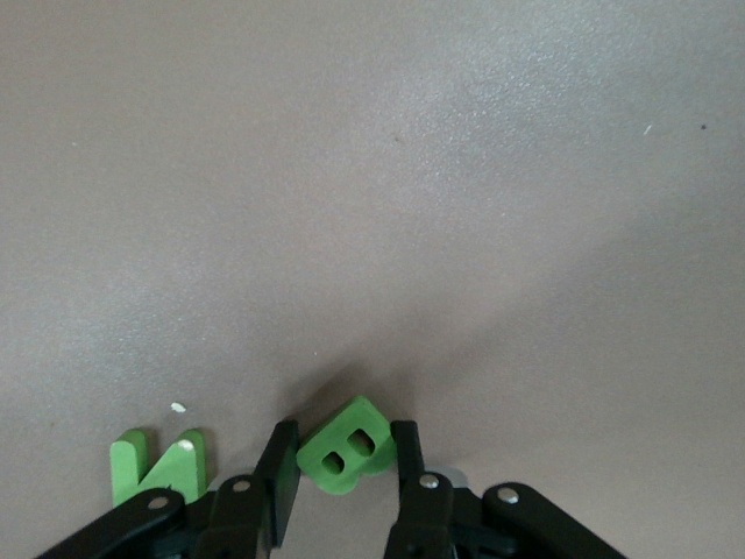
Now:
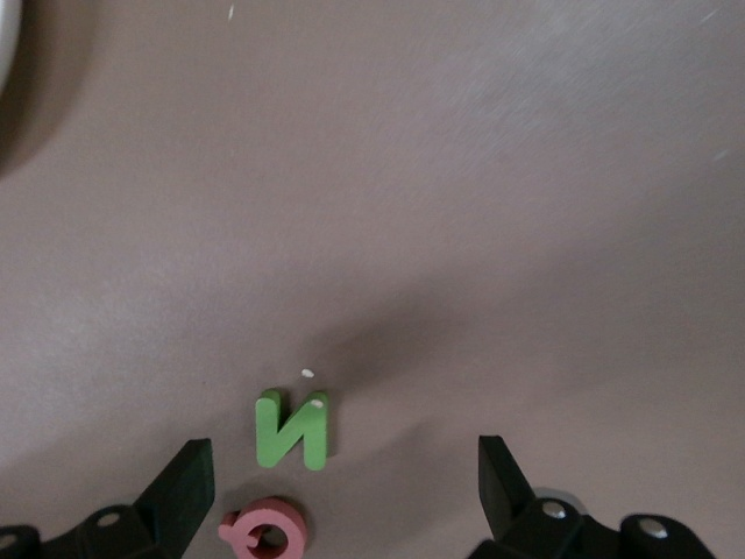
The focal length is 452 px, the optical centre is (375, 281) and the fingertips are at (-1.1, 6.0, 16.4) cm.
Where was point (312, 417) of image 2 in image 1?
[181, 463]
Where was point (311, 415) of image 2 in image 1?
[179, 459]
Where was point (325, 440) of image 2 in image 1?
[197, 489]
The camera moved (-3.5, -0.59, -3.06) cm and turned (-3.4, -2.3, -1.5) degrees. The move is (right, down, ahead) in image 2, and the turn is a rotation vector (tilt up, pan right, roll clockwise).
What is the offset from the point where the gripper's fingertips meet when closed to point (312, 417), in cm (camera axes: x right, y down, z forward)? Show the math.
Same point in image 1: (181, 463)
Lens distortion: small
Corrected for the turn = (181, 463) rotated by (3.4, 2.3, 1.5) degrees = (202, 425)
Shift in x = 202 - 312 = -110 px
Pixels from centre = 202 - 375 = -173 px
Depth = (focal length × move right - pixels from centre × move ahead) / shift = (452 × (-3.5) - (-173) × (-3.06)) / (-110) = (-1582 - 529.38) / (-110) = -2111.38 / (-110) = 19.2 cm
Right of the camera = (x - centre x) × depth / focal length = (312 - 375) × 19.2 / 452 = -2.7 cm
Down from the camera = (y - centre y) × depth / focal length = (417 - 281) × 19.2 / 452 = 5.8 cm
From the fingertips = (right, down, depth) - fingertips = (-2.7, 5.8, 19.2) - (-1.1, 6.0, 16.4) = (-1.6, -0.2, 2.8) cm
Would closing now pinch that exact spot? no
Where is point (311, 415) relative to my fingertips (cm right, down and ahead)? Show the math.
Same point in image 1: (179, 459)
Lens distortion: small
Corrected for the turn = (179, 459) rotated by (3.4, 2.3, 1.5) degrees = (200, 421)
Shift in x = 200 - 311 = -111 px
Pixels from centre = 200 - 375 = -175 px
Depth = (focal length × move right - pixels from centre × move ahead) / shift = (452 × (-3.5) - (-175) × (-3.06)) / (-111) = (-1582 - 535.5) / (-111) = -2117.5 / (-111) = 19.1 cm
Right of the camera = (x - centre x) × depth / focal length = (311 - 375) × 19.1 / 452 = -2.7 cm
Down from the camera = (y - centre y) × depth / focal length = (415 - 281) × 19.1 / 452 = 5.7 cm
From the fingertips = (right, down, depth) - fingertips = (-2.7, 5.7, 19.1) - (-1.1, 6.0, 16.4) = (-1.6, -0.3, 2.7) cm
Would closing now pinch that exact spot? no
